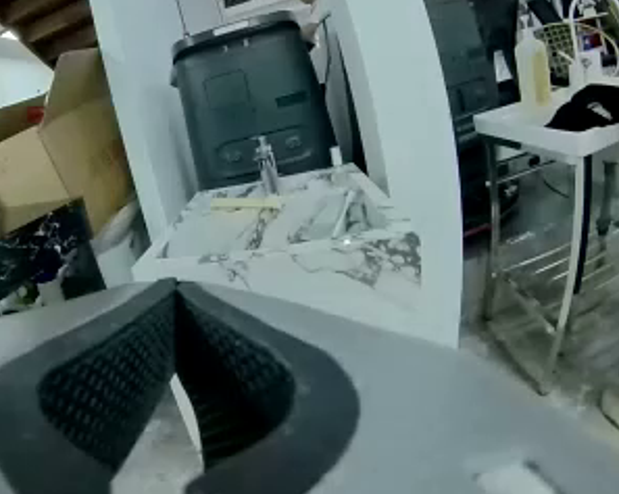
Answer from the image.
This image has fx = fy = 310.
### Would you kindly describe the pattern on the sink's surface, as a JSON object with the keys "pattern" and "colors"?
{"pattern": "marble veining", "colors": ["white", "grey"]}

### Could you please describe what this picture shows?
A gripper's dark, textured fingers are in the foreground of a cluttered indoor workspace, facing a marble-patterned sink, with a large dark plastic container behind it, a cardboard box on the left and a metal-legged table on the right.

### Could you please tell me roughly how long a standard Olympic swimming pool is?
50 metres

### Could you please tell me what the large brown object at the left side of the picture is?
It is an open cardboard box.

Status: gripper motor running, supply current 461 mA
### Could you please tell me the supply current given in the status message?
The supply current is 461 mA.

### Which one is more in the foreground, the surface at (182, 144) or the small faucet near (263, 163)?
small faucet near (263, 163)

